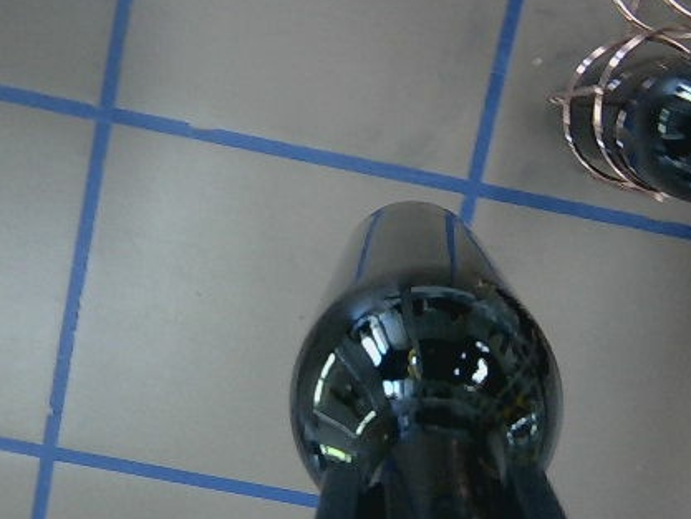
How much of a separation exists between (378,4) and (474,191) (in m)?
0.137

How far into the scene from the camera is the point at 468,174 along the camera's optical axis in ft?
1.652

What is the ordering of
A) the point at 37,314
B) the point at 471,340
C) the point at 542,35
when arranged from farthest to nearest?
the point at 37,314 → the point at 542,35 → the point at 471,340

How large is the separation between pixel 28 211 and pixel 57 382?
119 mm

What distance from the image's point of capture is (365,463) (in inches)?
6.37

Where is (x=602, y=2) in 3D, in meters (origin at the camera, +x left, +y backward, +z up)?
(-0.165, -0.479, 0.165)

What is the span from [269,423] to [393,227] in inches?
11.77

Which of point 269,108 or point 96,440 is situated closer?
point 269,108

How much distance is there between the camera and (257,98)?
0.498 m

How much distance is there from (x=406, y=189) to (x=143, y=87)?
18.4 cm

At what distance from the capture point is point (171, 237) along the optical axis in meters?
0.517

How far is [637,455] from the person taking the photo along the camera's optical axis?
53.8 centimetres

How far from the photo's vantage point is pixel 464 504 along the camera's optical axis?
13.0cm

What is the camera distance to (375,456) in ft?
0.521

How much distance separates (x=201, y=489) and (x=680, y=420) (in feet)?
1.117

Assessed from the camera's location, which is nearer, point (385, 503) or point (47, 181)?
point (385, 503)

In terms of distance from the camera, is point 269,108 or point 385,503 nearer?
point 385,503

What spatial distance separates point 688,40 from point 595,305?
184mm

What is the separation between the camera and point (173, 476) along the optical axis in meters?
0.551

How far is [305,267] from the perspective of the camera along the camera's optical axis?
519 millimetres

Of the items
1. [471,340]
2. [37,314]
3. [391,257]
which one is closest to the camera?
[471,340]

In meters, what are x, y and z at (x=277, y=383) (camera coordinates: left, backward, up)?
(0.047, -0.535, -0.086)

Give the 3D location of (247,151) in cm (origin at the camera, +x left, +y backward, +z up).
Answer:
(6.4, -50.5, 7.1)
